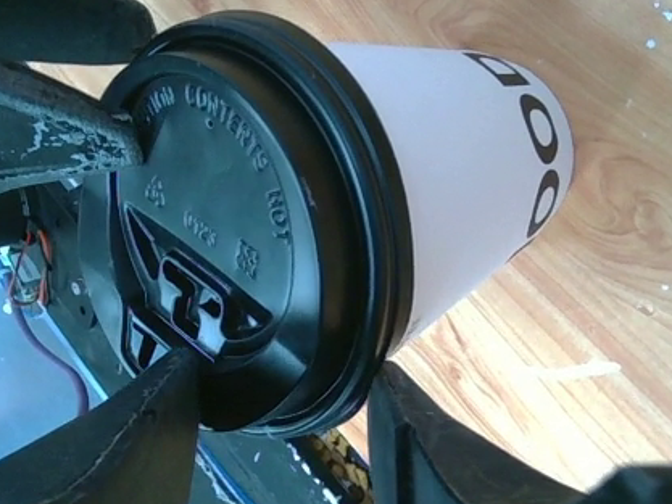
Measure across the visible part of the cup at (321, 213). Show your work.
Physical span: about 8.1 cm
Edges: (282, 433), (352, 43)
Span in the image = sqrt((352 - 282)^2 + (433 - 43)^2) = 396 px
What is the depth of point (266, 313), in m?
0.128
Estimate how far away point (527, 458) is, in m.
0.247
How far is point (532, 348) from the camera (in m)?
0.232
